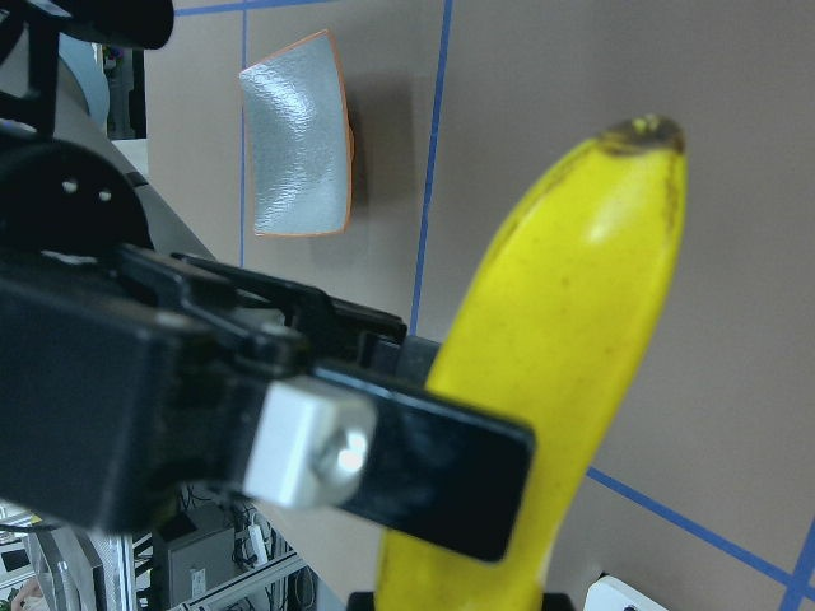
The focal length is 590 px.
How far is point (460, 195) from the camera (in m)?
0.578
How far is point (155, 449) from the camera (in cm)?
9.1
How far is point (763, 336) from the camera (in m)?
0.394
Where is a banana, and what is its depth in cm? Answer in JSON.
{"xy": [544, 346], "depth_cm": 10.4}
